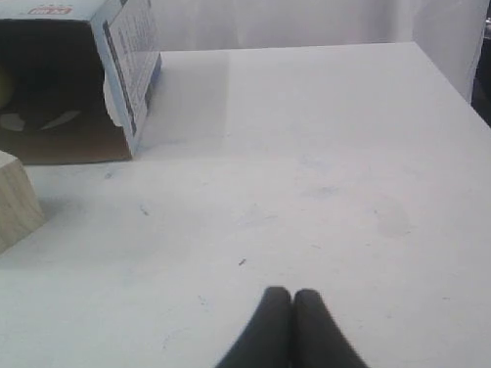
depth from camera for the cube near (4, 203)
36.5 cm.
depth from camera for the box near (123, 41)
47.0 cm.
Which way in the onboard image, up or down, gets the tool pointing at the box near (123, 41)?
Up.
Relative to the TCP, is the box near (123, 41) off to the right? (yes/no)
No.
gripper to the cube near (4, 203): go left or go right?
Left.
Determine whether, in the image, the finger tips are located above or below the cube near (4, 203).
Below.
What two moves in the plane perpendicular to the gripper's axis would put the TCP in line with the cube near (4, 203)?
21.3 cm to the left; 5.9 cm down.
